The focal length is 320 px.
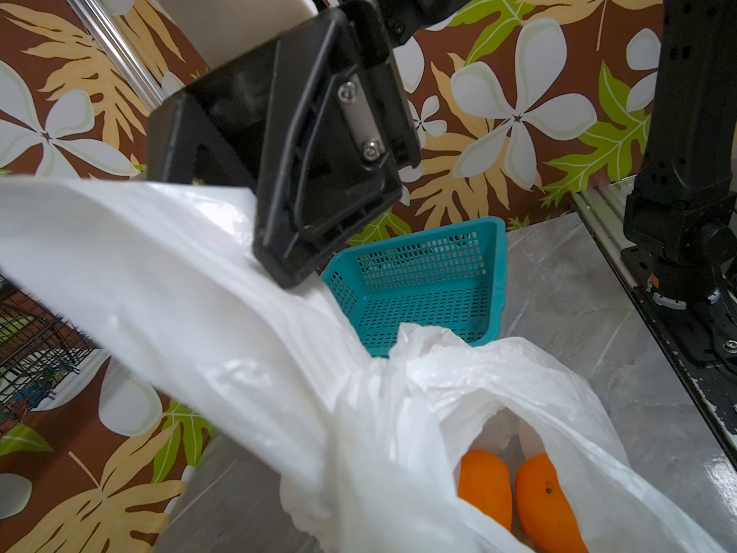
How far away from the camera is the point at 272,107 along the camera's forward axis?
92 millimetres

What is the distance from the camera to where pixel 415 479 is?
7.3 cm

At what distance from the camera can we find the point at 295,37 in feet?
0.33

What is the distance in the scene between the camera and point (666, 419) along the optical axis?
310mm

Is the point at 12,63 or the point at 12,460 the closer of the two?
the point at 12,460

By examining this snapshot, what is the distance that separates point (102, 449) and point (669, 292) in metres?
0.80

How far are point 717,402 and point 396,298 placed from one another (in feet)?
1.52

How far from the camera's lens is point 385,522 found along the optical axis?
6.6 centimetres

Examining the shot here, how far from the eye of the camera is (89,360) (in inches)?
20.20

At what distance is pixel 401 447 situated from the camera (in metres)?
0.08

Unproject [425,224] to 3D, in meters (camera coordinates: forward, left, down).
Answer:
(0.748, -0.135, -0.114)

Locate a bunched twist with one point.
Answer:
[380, 387]

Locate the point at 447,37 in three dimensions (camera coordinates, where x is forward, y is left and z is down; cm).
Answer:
(52.3, -13.2, -37.1)

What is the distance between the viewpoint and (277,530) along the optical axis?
42.4 centimetres

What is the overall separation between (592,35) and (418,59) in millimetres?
273

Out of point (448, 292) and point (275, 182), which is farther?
point (448, 292)

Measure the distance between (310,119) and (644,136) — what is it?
0.71 metres

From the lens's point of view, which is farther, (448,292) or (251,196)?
(448,292)
